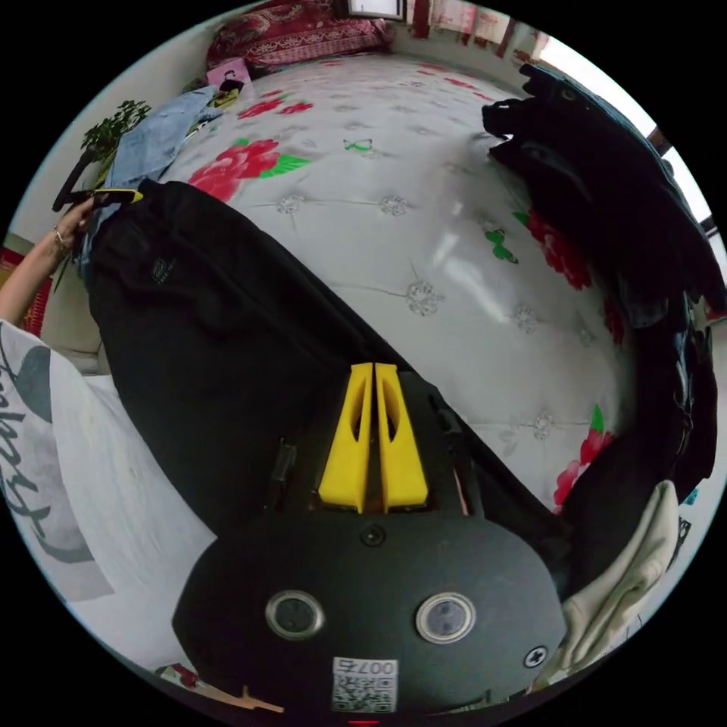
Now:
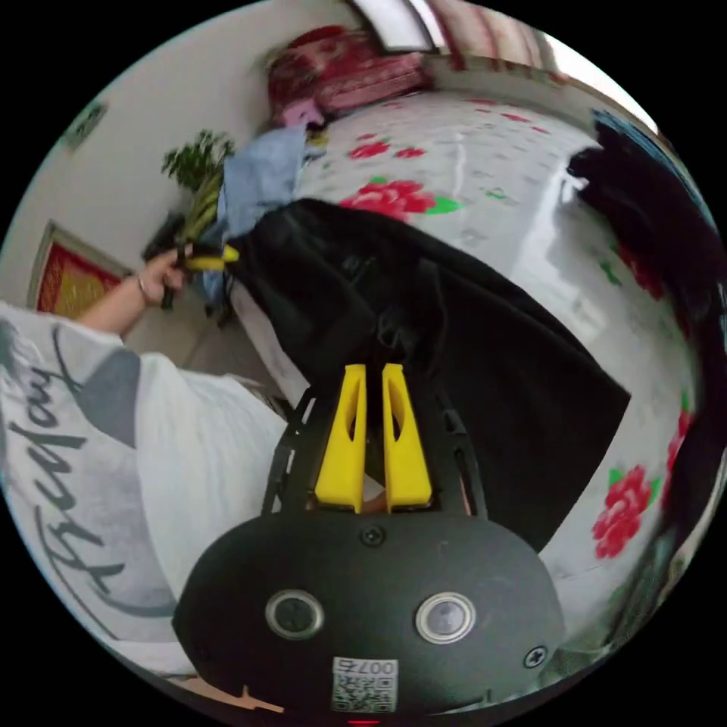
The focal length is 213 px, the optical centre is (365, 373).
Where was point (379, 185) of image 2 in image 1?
[238, 148]
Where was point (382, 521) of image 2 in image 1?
on the gripper
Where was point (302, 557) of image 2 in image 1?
on the gripper
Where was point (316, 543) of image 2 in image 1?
on the gripper
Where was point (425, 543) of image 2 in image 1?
on the gripper
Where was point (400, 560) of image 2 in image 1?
on the gripper
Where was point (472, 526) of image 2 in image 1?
on the gripper
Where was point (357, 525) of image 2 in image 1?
on the gripper
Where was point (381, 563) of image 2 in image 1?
on the gripper
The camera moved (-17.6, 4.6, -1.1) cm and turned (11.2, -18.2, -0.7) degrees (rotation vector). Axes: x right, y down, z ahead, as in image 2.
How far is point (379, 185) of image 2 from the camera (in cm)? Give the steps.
In image 1: (238, 148)
Lens distortion: too large to triangulate
Depth by eye ~ 36.8 cm
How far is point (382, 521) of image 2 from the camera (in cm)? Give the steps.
In image 1: it moves with the camera, so can't triangulate
Depth by eye ~ 4.7 cm
